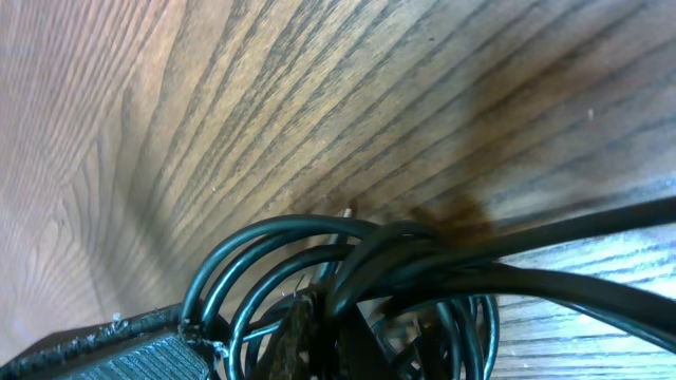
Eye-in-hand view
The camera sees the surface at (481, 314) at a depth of 0.106 m.
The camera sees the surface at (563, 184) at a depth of 0.088 m.
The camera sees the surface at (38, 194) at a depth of 0.269 m.
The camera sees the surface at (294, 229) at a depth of 0.108 m.
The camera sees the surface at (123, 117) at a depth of 0.173 m.
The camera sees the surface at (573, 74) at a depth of 0.079 m.
